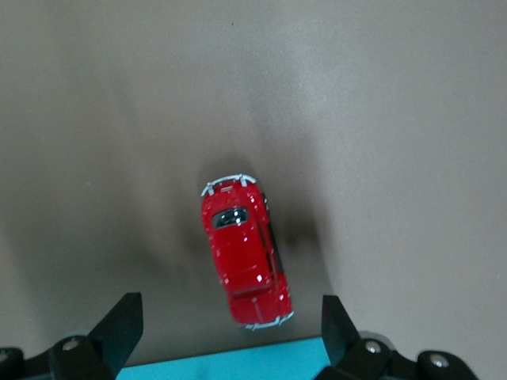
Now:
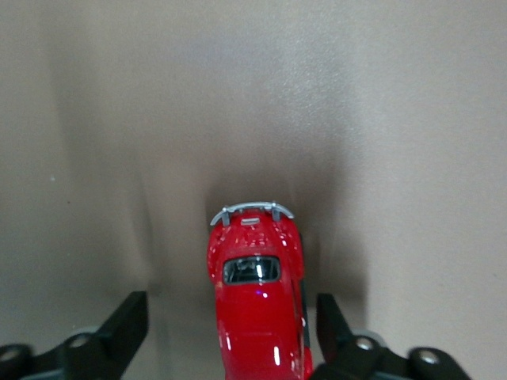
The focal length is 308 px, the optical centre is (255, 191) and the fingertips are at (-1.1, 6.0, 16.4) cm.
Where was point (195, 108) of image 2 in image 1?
[184, 112]
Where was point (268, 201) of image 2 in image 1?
[237, 174]
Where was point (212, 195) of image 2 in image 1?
[200, 176]
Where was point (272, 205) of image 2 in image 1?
[240, 176]
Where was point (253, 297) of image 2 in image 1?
[233, 235]
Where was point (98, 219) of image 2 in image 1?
[124, 207]
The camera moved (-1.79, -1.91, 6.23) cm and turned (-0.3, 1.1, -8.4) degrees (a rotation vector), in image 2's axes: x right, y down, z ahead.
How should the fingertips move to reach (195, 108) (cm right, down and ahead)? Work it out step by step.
Same point in image 1: (184, 112)
Lens distortion: small
With the camera's turn undone = (184, 112) rotated by (0.3, -1.1, 8.4) degrees = (190, 100)
Parallax in y = 100 - 108 = -8 px, too small to triangulate
Depth ≈ 15.1 cm
Right of the camera = (x - centre x) · depth / focal length = (195 - 255) · 15.1 / 308 = -2.9 cm
Down from the camera = (y - centre y) · depth / focal length = (108 - 191) · 15.1 / 308 = -4.1 cm
Offset = (right, down, depth) - fingertips = (-2.9, -4.1, 15.1) - (-1.1, 6.0, 16.4) = (-1.8, -10.1, -1.3) cm
Between the fingers? no
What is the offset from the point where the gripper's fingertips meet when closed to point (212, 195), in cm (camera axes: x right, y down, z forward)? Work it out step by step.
Same point in image 1: (200, 176)
Lens distortion: small
With the camera's turn undone = (200, 176) rotated by (0.3, -1.1, 8.4) degrees = (197, 166)
Parallax in y = 166 - 195 = -29 px
Pixels from centre = 166 - 191 = -25 px
Depth = (focal length · move down - pixels from centre · move ahead) / parallax = (308 · (-1.91) - (-25) · 6.23) / (-29) = (-588.28 - (-155.75)) / (-29) = -432.53 / (-29) = 14.9 cm
Right of the camera = (x - centre x) · depth / focal length = (212 - 255) · 14.9 / 308 = -2.1 cm
Down from the camera = (y - centre y) · depth / focal length = (195 - 191) · 14.9 / 308 = 0.2 cm
Offset = (right, down, depth) - fingertips = (-2.1, 0.2, 14.9) - (-1.1, 6.0, 16.4) = (-1.0, -5.8, -1.5) cm
Between the fingers? no
